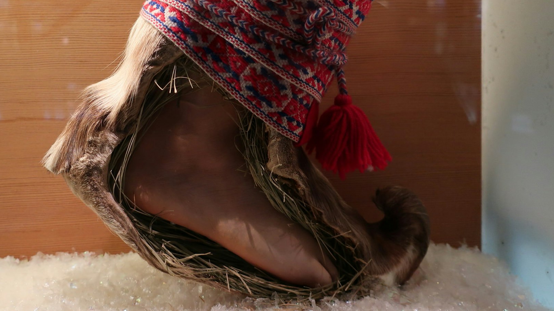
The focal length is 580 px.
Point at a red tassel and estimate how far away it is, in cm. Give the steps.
Location: (347, 140)
Opposite edges: (323, 113), (374, 169)
Size in pixels = √((374 - 323)² + (169 - 113)²) = 76 px
Real size ≈ 7.2 cm
Depth = focal length · real size / size in pixels = 580 · 7.2 / 76 = 54.9 cm
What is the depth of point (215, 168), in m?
0.548
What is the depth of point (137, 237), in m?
0.535
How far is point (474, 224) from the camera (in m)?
0.694
